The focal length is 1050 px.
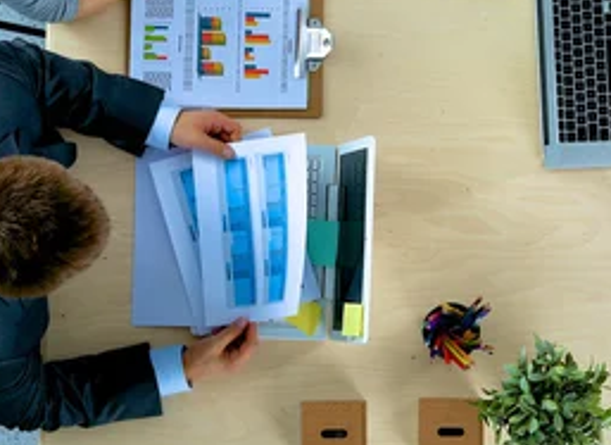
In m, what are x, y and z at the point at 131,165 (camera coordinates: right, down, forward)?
(-0.27, -0.09, 1.70)

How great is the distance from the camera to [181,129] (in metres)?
1.62

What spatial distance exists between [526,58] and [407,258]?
1.21 ft

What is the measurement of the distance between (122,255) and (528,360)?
65 cm

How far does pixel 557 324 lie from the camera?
5.37 feet

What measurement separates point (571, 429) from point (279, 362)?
1.53 ft

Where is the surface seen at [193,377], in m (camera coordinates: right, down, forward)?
(-0.16, 0.23, 1.64)

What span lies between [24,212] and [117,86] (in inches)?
12.5

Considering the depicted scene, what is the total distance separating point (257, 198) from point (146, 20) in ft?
1.14

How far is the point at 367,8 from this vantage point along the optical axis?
65.1 inches

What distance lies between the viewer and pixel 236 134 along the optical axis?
1648mm

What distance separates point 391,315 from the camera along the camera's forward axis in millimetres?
1660

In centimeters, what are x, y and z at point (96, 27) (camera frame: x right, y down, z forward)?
(-33, -31, 170)

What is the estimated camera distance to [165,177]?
167 centimetres

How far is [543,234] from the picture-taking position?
5.36ft

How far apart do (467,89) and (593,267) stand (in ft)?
1.13

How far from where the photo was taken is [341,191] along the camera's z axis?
165cm

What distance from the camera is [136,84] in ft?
5.33
